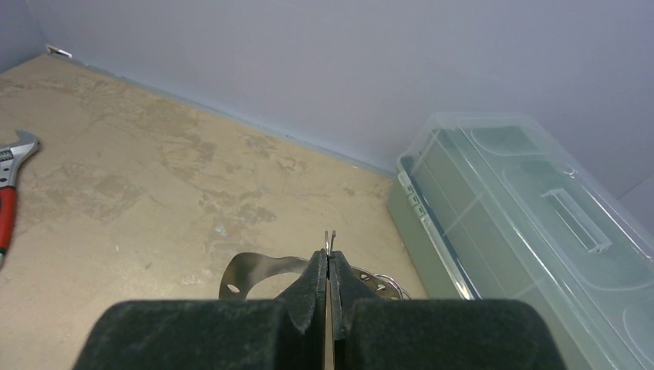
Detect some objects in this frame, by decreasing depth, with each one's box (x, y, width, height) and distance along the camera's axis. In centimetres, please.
1. red handled adjustable wrench: [0, 130, 40, 134], 50.4 cm
2. curved metal bracket: [219, 252, 190, 48], 48.1 cm
3. clear plastic storage box: [398, 113, 256, 256], 37.2 cm

